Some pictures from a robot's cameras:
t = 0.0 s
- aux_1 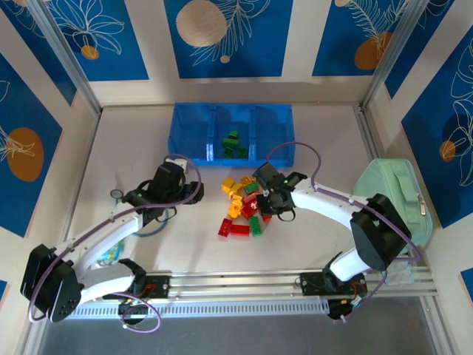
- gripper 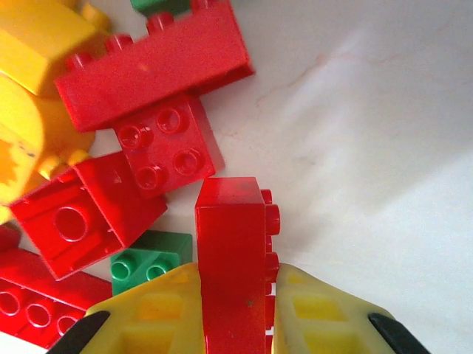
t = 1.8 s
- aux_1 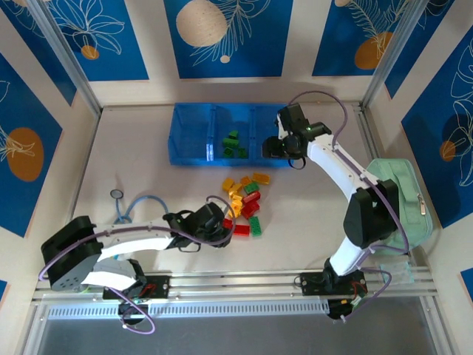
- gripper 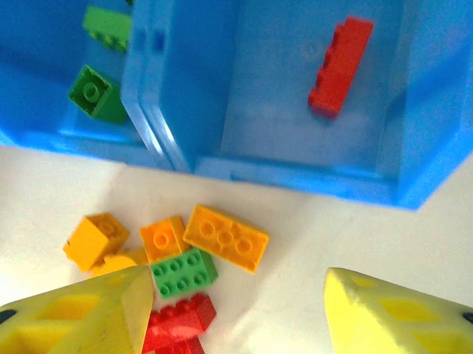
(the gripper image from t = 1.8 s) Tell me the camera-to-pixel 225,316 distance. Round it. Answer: 25 cm
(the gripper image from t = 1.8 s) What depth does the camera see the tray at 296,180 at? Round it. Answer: 18 cm
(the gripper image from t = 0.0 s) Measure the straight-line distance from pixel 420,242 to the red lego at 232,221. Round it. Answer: 9 cm
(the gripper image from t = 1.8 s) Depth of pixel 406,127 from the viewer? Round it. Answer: 17 cm
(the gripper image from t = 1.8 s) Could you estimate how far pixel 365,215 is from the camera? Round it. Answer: 22 cm
